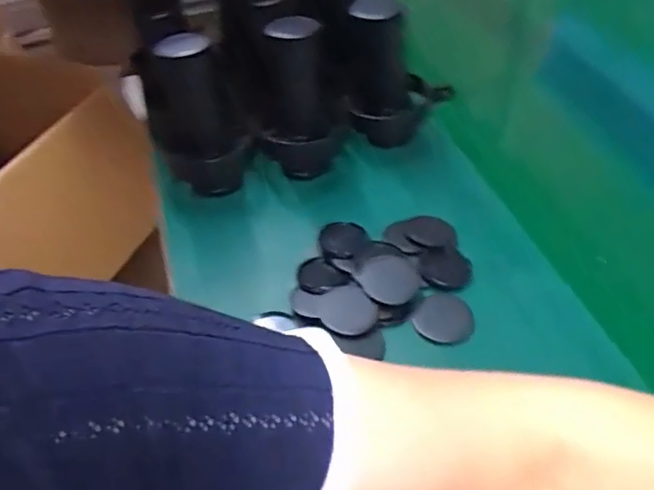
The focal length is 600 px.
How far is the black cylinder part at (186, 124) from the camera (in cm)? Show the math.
Edges: (163, 39), (231, 193)
Physical size ~ 17.2 cm
Size in pixels = sqrt((231 - 163)**2 + (193 - 39)**2) = 168 px
Distance = focal length * physical size / size in pixels = 600 * 17.2 / 168 = 61.4 cm
